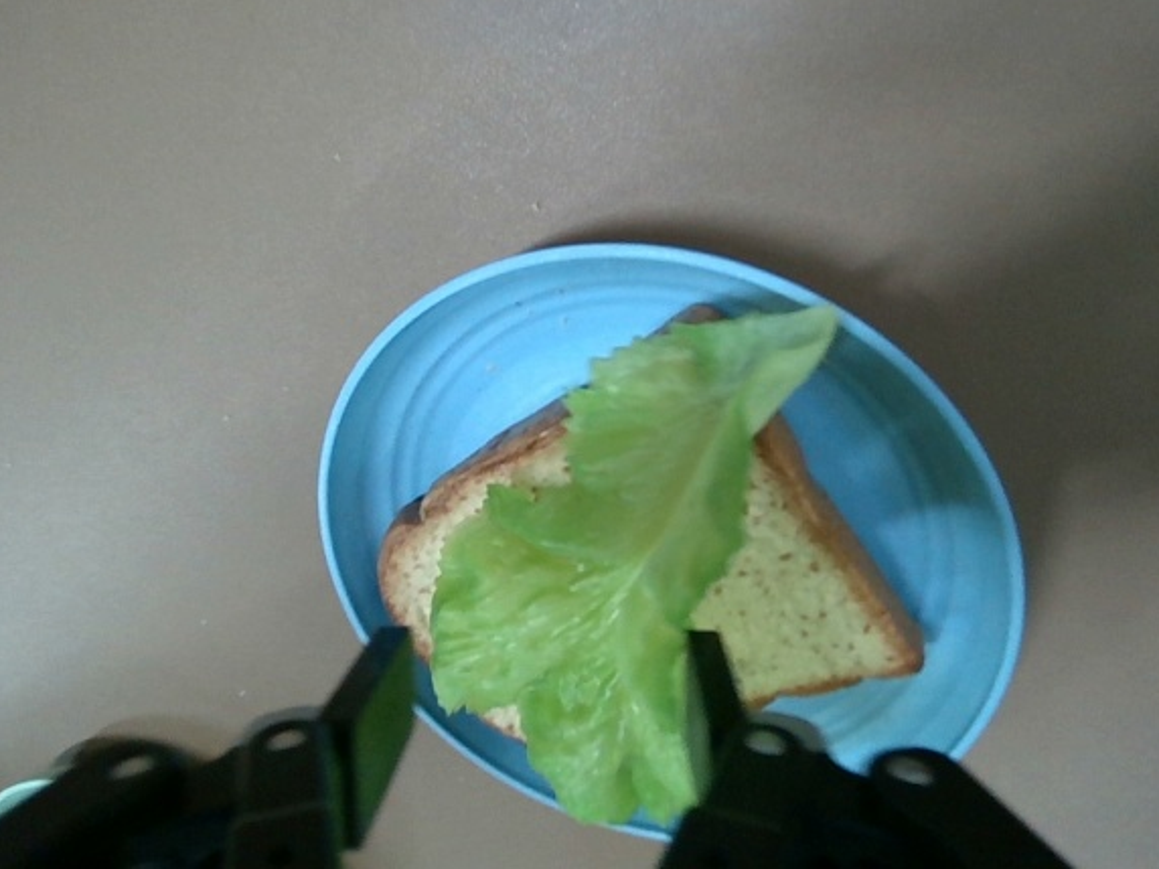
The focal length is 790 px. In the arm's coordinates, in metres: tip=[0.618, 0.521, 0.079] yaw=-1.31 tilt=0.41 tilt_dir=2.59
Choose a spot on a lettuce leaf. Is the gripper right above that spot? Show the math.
Lettuce leaf: at (570, 584)
Where the gripper would land: (581, 613)
Gap right in the image ~ -0.003 m
Gap up in the image ~ 0.005 m
Image right, in the arm's axes = (cos(yaw), sin(yaw)) = (cos(-1.31), sin(-1.31)) = (0.258, -0.966)
Image up, in the arm's axes = (-sin(yaw), cos(yaw)) = (0.966, 0.258)
Move = gap right * image right + gap up * image up = -0.003 * (0.258, -0.966) + 0.005 * (0.966, 0.258) = (0.004, 0.004) m
Target = tip + move = (0.618, 0.521) + (0.004, 0.004) = (0.622, 0.525) m
Distance to move = sqrt(0.004**2 + 0.004**2) = 0.006 m
Lined up (within 0.02 m)? 0.006 < 0.02, so yes
